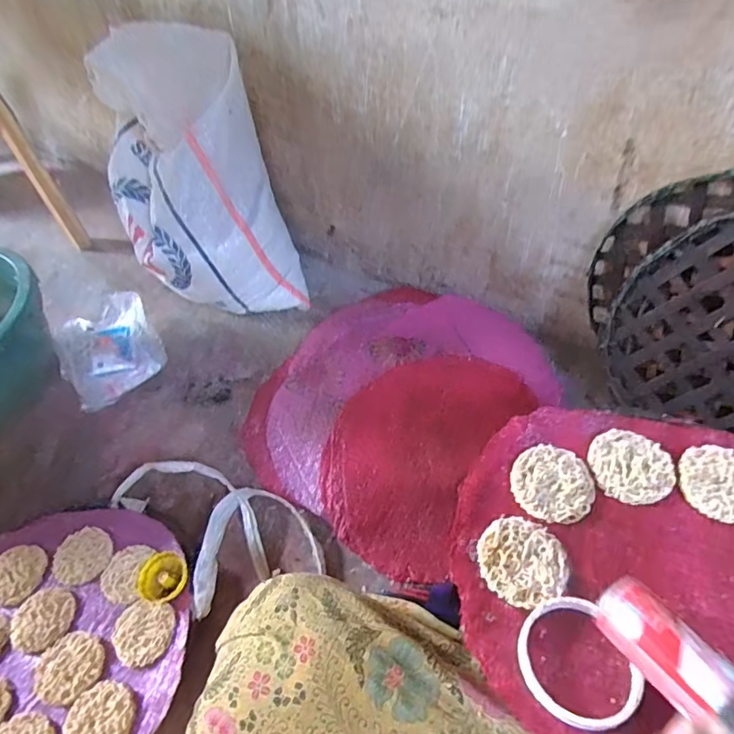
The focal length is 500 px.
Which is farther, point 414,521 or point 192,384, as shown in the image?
point 192,384

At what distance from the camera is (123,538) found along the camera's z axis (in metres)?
0.713

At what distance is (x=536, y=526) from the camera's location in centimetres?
45.6

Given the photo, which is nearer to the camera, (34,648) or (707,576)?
(707,576)

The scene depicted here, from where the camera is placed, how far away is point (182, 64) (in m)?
0.777

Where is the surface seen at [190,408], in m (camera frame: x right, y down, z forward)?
(-0.306, 0.071, 0.869)

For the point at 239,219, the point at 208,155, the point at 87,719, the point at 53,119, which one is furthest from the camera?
the point at 53,119

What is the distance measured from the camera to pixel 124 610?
64.0cm

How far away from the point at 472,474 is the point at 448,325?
17.19 inches

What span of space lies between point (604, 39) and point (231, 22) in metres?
0.588

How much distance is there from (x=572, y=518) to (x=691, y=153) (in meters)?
0.445

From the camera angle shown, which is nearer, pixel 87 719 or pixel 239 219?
pixel 87 719

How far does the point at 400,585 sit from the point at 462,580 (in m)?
0.230

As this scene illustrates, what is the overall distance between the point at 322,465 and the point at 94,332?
538mm

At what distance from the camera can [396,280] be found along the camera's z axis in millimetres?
1006

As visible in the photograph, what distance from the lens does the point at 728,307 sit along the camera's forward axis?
60.9cm

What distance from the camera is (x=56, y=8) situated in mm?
1024

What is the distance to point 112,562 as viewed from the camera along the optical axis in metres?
0.680

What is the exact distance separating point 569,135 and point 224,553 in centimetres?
70.6

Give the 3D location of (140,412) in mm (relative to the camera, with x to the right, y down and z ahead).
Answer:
(-390, 79, 863)

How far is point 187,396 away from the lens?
0.878 m

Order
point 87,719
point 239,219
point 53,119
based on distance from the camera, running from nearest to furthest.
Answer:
point 87,719 < point 239,219 < point 53,119

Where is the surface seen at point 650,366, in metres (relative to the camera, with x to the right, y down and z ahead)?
(0.390, 0.000, 0.690)
